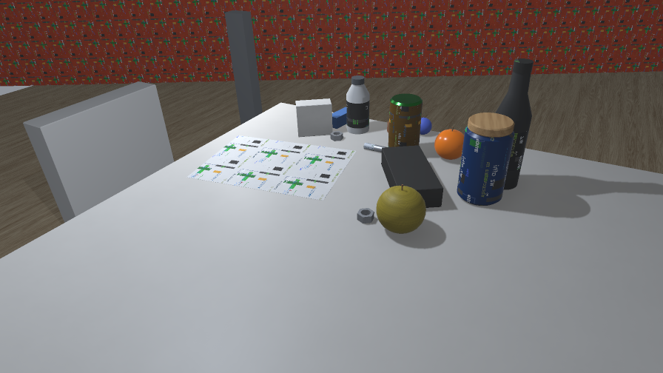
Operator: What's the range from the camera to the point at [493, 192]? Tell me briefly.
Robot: The depth is 30.1 inches.
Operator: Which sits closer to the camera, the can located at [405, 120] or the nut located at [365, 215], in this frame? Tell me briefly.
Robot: The nut is nearer the lens.
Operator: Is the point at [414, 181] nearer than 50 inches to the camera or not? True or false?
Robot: true
